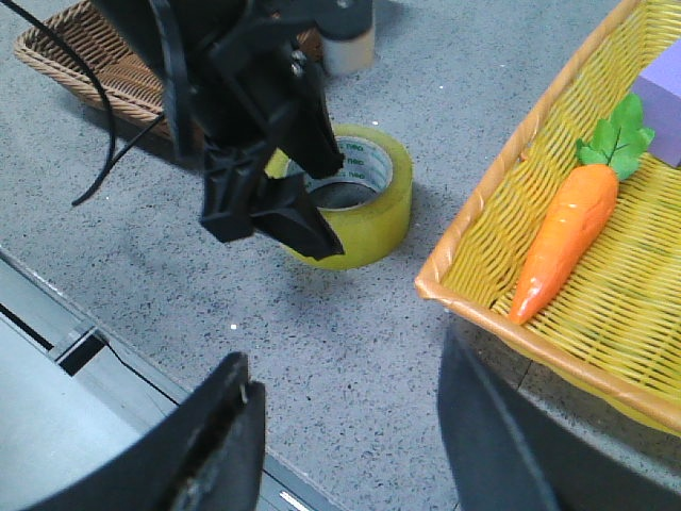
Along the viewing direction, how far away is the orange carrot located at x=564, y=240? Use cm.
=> The orange carrot located at x=564, y=240 sits about 34.3 centimeters away.
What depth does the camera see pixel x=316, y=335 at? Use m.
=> Somewhere near 0.352 meters.
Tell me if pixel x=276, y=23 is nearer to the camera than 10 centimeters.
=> no
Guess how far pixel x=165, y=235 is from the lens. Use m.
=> Looks like 0.420 meters.
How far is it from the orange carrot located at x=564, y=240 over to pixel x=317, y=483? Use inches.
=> About 8.5 inches.
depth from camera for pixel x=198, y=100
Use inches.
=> Roughly 10.1 inches.
